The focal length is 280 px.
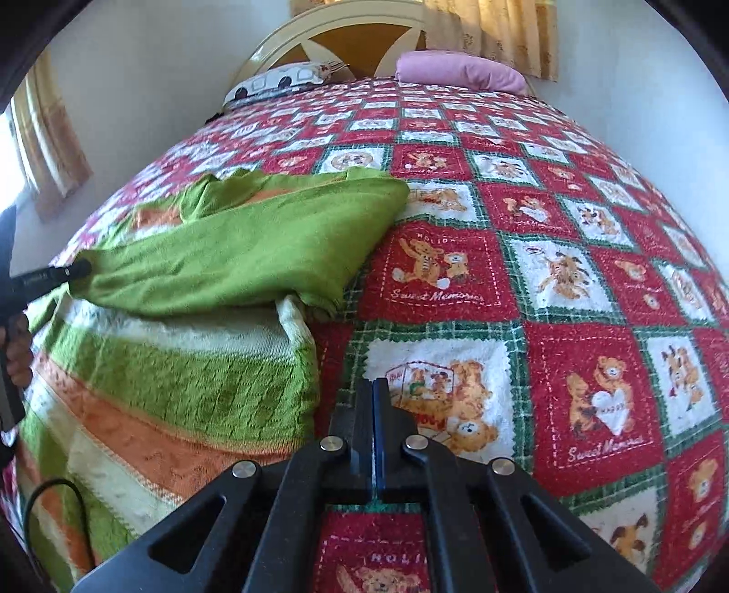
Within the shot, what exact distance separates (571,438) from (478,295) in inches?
3.65

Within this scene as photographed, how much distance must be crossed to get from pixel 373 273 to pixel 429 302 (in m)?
0.040

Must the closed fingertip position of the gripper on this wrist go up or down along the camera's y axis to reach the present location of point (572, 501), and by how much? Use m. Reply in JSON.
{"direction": "down", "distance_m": 0.042}

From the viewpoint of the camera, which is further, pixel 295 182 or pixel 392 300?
pixel 295 182

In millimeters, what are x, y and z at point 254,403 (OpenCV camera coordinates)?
(-49, 39, 112)

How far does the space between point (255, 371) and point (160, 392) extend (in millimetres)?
65

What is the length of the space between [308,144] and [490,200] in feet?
0.963

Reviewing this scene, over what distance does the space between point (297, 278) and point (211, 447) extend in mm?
89

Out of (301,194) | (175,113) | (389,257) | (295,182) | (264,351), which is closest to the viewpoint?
(264,351)

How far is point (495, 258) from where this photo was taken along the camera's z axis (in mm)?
172

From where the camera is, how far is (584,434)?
0.294ft

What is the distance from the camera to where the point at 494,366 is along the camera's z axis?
0.120 meters

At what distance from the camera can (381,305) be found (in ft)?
0.495

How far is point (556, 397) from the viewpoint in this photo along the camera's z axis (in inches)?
4.11

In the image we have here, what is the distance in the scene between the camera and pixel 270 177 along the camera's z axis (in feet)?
0.929

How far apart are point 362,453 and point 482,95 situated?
1.040 m

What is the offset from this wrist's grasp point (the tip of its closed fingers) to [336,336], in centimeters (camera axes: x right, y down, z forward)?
(-1.7, -2.5, 1.1)

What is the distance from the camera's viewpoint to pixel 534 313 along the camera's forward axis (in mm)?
139

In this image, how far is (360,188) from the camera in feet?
0.665

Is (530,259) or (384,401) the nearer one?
(384,401)

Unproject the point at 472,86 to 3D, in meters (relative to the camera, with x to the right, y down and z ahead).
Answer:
(0.405, -0.875, 0.755)

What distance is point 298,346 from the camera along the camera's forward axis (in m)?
0.118

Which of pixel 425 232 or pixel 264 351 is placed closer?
pixel 264 351

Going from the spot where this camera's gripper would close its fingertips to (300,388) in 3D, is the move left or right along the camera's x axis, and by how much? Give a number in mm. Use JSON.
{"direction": "left", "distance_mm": 29}

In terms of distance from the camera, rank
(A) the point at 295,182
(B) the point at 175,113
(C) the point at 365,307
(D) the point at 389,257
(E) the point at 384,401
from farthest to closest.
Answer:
(B) the point at 175,113
(A) the point at 295,182
(D) the point at 389,257
(C) the point at 365,307
(E) the point at 384,401

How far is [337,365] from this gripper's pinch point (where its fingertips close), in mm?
19

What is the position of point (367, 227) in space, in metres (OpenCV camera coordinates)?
(0.000, -0.054, 0.170)
